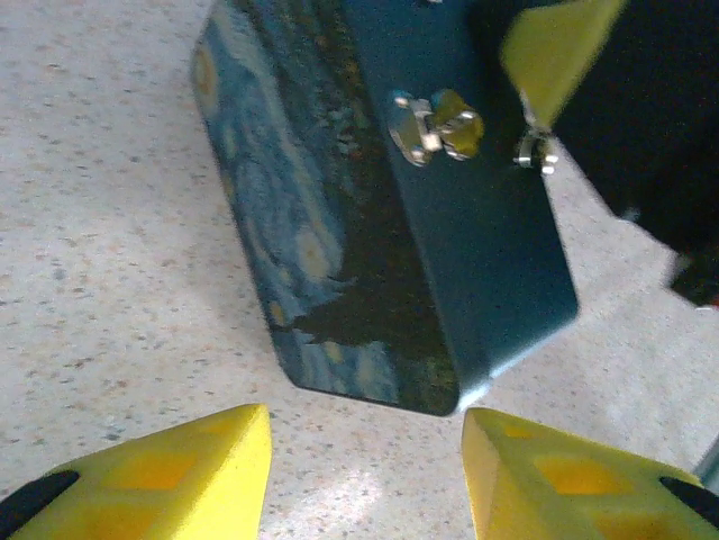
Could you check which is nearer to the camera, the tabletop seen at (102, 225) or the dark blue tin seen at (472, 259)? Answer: It's the dark blue tin.
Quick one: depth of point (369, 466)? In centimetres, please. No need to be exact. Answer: Looks like 25 cm.
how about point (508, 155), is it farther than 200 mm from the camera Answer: nope
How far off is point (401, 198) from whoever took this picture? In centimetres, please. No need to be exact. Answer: About 12 cm.
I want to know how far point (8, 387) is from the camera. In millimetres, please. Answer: Maybe 173 mm.
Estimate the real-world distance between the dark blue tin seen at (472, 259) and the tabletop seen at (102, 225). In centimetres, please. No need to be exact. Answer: Approximately 16 cm.
